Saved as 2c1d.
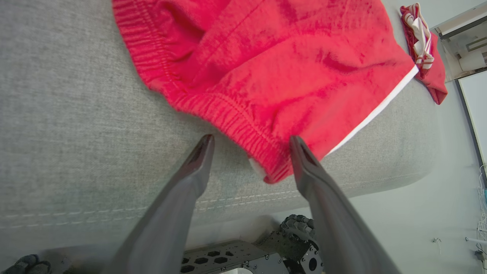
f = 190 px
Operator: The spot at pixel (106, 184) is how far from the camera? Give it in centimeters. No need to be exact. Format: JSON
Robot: {"result_cm": 9}
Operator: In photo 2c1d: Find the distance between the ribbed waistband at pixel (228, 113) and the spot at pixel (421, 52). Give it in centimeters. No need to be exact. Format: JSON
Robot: {"result_cm": 44}
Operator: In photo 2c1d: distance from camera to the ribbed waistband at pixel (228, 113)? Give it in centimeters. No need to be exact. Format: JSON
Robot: {"result_cm": 10}
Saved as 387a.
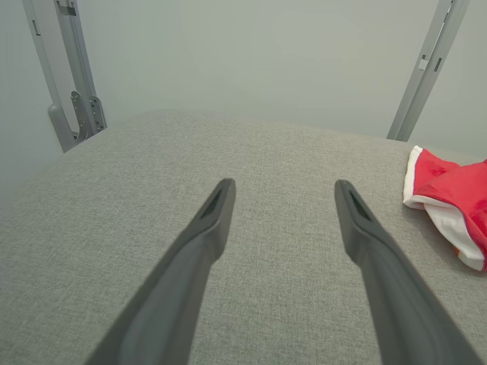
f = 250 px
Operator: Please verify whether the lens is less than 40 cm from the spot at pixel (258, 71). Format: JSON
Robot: {"result": false}
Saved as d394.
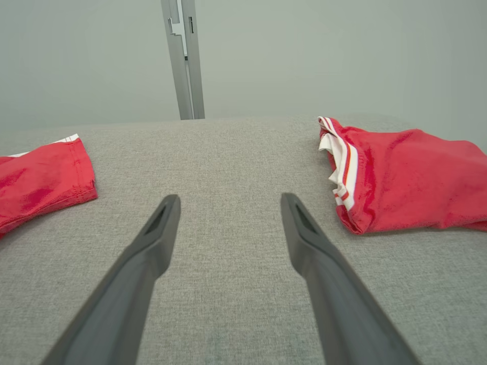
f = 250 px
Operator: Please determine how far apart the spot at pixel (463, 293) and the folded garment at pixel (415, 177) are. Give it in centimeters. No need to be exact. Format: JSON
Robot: {"result_cm": 10}
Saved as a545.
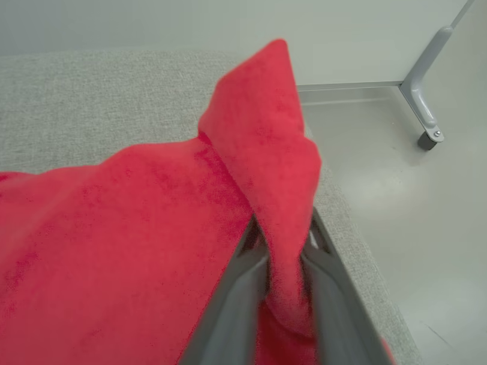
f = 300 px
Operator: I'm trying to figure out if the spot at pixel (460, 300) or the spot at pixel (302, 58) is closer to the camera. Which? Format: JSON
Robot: {"result": "spot at pixel (460, 300)"}
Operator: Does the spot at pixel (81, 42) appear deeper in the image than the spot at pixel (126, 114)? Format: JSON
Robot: {"result": true}
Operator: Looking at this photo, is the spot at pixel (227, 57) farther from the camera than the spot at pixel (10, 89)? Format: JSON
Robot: {"result": true}
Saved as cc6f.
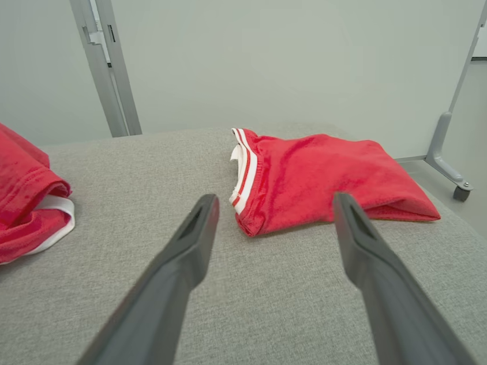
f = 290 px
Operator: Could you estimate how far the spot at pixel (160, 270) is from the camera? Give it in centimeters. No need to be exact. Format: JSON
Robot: {"result_cm": 8}
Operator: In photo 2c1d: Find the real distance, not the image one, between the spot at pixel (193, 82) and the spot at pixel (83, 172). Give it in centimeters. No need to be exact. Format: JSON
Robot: {"result_cm": 7}
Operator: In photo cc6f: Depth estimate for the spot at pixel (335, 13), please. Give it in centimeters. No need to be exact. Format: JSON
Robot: {"result_cm": 69}
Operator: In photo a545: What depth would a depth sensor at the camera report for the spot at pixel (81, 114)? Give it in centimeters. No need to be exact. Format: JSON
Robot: {"result_cm": 23}
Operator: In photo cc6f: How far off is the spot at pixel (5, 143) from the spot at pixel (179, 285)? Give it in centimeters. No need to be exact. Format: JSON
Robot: {"result_cm": 26}
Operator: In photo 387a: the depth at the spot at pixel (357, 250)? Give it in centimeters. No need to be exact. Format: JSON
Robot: {"result_cm": 8}
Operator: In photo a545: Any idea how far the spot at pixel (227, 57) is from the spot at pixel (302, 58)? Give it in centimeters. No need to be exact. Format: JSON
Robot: {"result_cm": 43}
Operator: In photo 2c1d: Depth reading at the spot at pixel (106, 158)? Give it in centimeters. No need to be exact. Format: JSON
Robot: {"result_cm": 9}
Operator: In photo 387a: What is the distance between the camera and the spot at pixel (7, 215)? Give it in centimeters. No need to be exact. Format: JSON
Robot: {"result_cm": 25}
